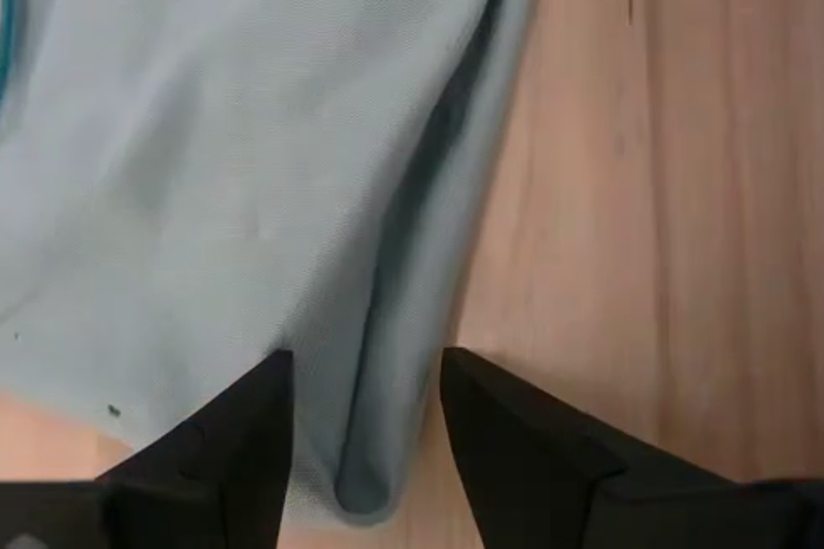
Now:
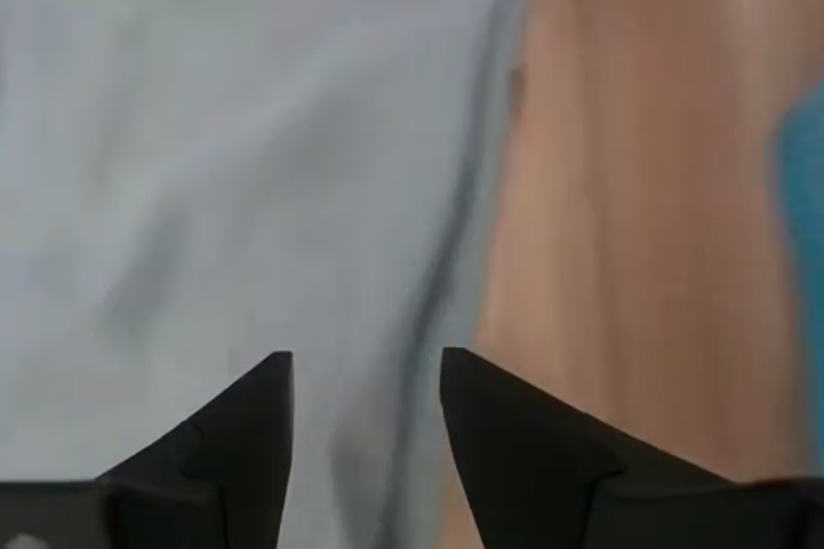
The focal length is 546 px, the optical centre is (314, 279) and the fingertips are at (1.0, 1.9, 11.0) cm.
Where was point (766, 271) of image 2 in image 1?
out of view
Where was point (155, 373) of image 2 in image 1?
[157, 248]
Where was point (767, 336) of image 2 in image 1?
out of view
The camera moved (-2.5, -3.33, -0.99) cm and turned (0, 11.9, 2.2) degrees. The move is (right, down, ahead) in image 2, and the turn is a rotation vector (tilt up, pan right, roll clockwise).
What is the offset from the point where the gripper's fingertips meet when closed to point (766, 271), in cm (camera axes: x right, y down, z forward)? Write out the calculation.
Same point in image 1: out of view, so can't triangulate
Depth ≈ 11.8 cm
Right of the camera = (x − centre x) × depth / focal length = (766 − 314) × 11.8 / 546 = 9.8 cm
Down from the camera = (y − centre y) × depth / focal length = (271 − 279) × 11.8 / 546 = -0.2 cm
Offset = (right, down, depth) − fingertips = (9.8, -0.2, 11.8) − (1.0, 1.9, 11.0) = (8.8, -2.1, 0.8) cm
Would the fingertips close on that exact spot? no
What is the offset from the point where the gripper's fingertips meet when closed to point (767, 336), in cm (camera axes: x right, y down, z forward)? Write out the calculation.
Same point in image 1: out of view, so can't triangulate
Depth ≈ 11.6 cm
Right of the camera ≈ 9.8 cm
Down from the camera ≈ 1.2 cm
Offset = (right, down, depth) − fingertips = (9.8, 1.2, 11.6) − (1.0, 1.9, 11.0) = (8.8, -0.7, 0.6) cm
Would the fingertips close on that exact spot? no
